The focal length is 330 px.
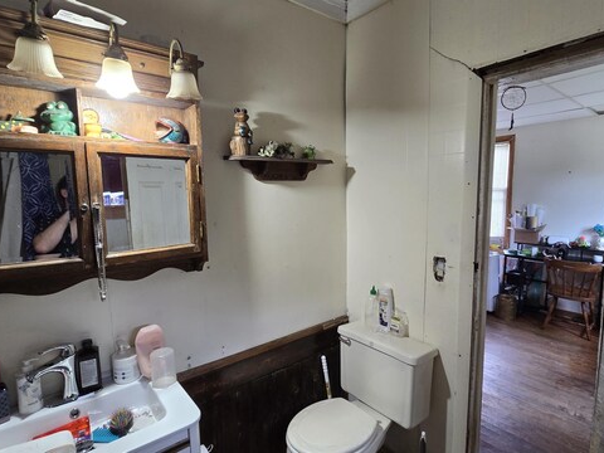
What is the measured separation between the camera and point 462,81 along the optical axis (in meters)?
1.38

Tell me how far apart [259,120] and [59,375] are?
127 cm

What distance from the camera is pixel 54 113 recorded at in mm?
1031

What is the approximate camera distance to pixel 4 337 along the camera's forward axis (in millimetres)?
1081

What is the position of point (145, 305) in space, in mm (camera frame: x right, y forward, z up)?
(-613, 1323, -308)

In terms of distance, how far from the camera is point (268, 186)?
1629 millimetres

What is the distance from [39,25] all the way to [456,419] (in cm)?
208

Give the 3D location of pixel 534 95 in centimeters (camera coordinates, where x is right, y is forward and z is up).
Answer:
(200, 284, 113)

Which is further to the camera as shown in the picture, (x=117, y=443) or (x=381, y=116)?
(x=381, y=116)

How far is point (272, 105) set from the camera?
162 centimetres

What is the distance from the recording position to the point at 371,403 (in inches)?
64.9

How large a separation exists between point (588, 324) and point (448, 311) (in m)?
2.94

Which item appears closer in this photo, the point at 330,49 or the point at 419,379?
the point at 419,379

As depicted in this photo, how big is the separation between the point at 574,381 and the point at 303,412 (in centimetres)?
228

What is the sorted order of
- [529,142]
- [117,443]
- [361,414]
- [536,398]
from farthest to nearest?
1. [529,142]
2. [536,398]
3. [361,414]
4. [117,443]

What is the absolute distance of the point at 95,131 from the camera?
3.57ft

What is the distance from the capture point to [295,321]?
5.89ft

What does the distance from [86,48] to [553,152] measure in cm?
470

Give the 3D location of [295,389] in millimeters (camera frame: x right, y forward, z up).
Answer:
(-35, 1796, -875)

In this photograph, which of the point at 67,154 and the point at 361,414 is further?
the point at 361,414

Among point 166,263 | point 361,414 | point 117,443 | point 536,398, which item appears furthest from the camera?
point 536,398

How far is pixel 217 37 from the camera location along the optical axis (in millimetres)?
1433

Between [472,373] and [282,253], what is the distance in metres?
1.02
